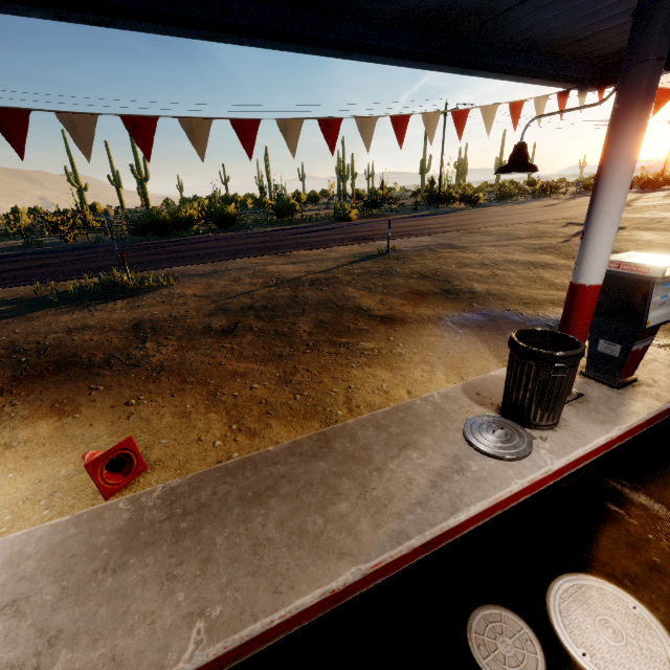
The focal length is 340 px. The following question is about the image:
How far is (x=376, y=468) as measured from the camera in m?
3.08

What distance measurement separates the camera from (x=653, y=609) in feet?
7.09

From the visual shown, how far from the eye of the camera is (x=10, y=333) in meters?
6.58

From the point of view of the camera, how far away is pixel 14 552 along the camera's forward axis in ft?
8.07

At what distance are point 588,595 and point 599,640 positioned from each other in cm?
27

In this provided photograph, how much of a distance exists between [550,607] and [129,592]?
275 cm

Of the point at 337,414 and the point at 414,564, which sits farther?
the point at 337,414

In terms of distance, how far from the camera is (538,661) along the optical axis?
76.7 inches

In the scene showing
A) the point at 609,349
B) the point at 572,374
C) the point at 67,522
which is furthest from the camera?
the point at 609,349

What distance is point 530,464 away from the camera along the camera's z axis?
306cm

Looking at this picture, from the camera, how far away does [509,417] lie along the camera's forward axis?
11.9 ft

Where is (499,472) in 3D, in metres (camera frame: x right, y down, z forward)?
(1.47, 1.22, 2.98)

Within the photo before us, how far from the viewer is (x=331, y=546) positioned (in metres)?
2.41

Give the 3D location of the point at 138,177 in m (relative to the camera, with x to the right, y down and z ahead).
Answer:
(-22.19, -17.81, 37.88)

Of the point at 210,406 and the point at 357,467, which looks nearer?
the point at 357,467

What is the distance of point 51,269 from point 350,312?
11316mm

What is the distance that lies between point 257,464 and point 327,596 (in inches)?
51.7

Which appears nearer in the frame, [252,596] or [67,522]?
[252,596]

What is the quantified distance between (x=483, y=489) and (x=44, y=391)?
5.65 meters

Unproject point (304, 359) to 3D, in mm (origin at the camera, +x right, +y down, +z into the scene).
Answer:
(-497, 396, 5391)

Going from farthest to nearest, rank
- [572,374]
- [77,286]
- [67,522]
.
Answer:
[77,286] > [572,374] > [67,522]

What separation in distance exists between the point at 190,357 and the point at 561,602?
17.4ft

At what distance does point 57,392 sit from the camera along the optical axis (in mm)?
4660
